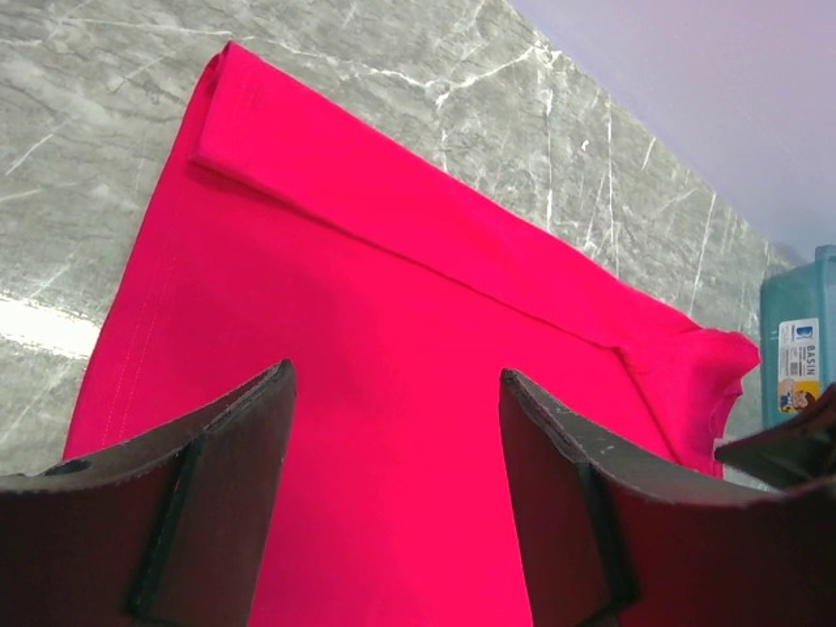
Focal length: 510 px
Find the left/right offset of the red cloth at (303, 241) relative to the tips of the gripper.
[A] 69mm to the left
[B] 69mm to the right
A
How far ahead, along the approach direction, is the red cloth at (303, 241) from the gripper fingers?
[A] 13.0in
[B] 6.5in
B
